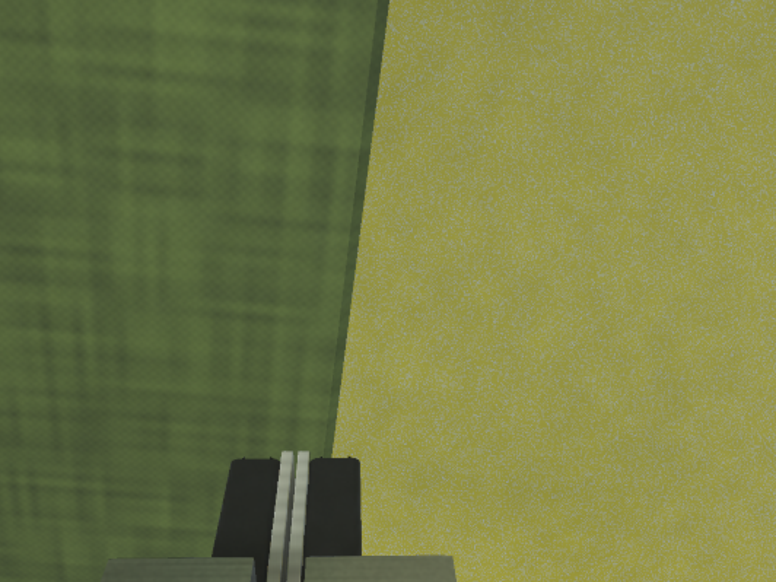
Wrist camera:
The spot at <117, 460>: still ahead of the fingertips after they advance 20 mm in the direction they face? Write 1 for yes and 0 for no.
1
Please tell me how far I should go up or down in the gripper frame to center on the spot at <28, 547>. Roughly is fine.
I'd say 46 mm down.
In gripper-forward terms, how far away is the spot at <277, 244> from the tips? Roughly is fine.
Still 31 mm.
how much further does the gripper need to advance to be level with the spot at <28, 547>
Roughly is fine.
Around 32 mm forward.
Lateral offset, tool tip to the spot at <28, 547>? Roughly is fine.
Around 66 mm to the left.
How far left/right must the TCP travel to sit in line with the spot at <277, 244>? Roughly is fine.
For the spot at <277, 244>: 5 mm to the left.
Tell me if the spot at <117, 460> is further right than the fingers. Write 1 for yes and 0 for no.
0
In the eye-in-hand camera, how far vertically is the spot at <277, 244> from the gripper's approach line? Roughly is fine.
Nudge it 32 mm up.
